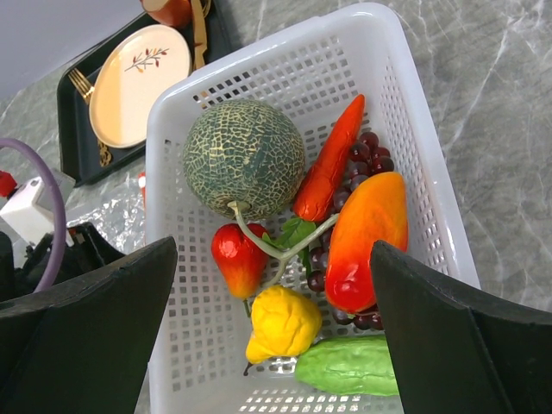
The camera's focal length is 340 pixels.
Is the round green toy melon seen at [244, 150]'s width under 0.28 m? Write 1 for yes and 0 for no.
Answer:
1
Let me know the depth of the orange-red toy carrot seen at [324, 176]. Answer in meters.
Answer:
0.336 m.
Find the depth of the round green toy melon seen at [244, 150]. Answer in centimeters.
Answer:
28.2 cm.
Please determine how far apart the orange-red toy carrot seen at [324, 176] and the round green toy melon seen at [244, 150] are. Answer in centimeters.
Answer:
9.3 cm.
